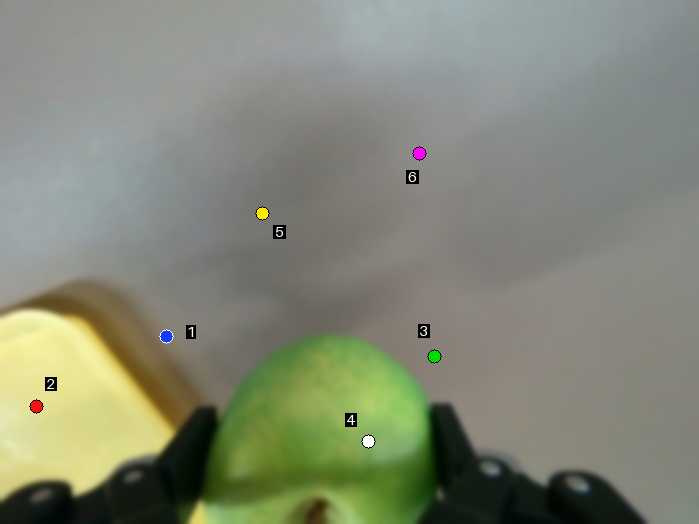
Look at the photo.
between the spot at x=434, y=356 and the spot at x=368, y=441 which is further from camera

The spot at x=434, y=356

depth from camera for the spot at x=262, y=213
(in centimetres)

About 26.7 cm

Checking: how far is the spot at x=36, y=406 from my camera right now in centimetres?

About 34.2 cm

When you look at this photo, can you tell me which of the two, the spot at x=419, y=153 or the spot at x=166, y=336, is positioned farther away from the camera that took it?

The spot at x=166, y=336

